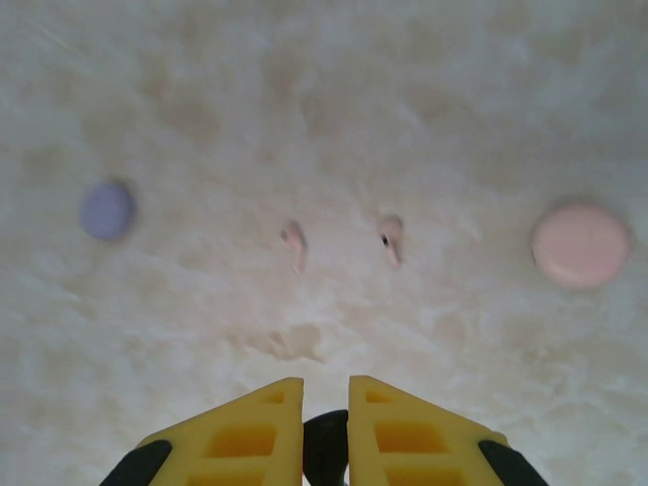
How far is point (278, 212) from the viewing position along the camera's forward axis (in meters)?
0.31

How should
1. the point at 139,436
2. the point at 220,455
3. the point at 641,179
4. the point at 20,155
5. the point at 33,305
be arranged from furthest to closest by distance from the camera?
the point at 20,155 → the point at 33,305 → the point at 139,436 → the point at 641,179 → the point at 220,455

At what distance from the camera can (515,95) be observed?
269mm

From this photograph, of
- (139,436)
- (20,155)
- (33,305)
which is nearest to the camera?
(139,436)

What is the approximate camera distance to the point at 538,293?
0.807ft

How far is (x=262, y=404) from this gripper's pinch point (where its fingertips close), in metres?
0.02

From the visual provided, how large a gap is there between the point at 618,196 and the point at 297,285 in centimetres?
21.5

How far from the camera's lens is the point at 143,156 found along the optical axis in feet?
1.19

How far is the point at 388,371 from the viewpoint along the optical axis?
26.6 cm

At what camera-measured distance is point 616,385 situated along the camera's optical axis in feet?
0.74

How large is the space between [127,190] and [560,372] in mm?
367

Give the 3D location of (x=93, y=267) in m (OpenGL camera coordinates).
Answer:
(-0.209, -0.019, -0.359)

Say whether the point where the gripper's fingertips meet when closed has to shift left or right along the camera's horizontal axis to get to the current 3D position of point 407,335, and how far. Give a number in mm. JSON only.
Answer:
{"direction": "right", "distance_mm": 55}

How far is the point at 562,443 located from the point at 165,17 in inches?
18.54

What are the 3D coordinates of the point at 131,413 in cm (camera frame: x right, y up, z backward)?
(-15.8, -13.6, -32.2)

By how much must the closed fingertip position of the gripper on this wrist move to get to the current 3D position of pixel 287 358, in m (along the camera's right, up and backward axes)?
(-0.028, -0.046, -0.196)

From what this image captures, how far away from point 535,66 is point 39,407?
486 mm

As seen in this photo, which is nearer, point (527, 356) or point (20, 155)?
point (527, 356)

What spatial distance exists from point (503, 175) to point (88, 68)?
410 mm

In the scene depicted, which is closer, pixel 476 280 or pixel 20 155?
pixel 476 280

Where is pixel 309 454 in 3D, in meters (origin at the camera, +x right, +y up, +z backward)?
(-0.003, -0.047, -0.090)

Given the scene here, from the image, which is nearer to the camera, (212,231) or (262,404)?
(262,404)

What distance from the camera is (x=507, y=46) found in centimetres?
27.6

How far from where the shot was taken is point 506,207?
0.853ft

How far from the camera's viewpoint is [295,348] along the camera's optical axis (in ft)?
0.95

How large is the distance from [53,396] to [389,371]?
301 millimetres

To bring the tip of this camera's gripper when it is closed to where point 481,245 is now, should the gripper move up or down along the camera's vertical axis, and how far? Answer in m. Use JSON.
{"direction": "up", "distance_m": 0.036}
